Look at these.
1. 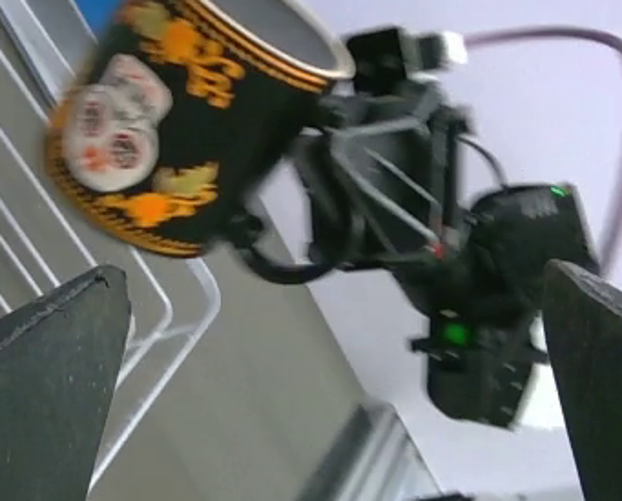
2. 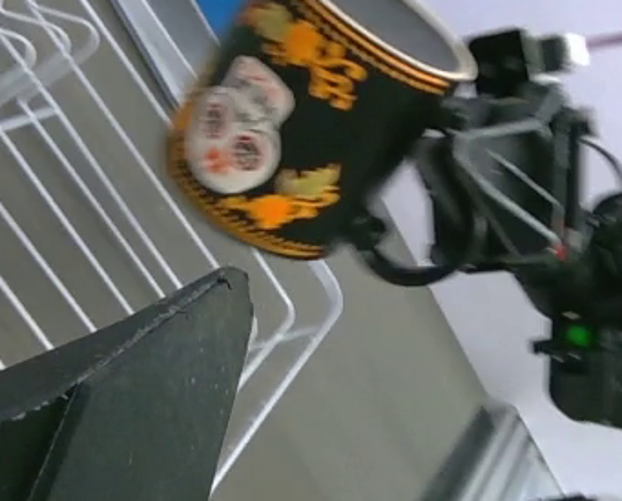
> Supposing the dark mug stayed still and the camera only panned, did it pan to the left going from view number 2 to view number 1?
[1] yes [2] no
2
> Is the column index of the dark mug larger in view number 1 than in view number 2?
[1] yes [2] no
2
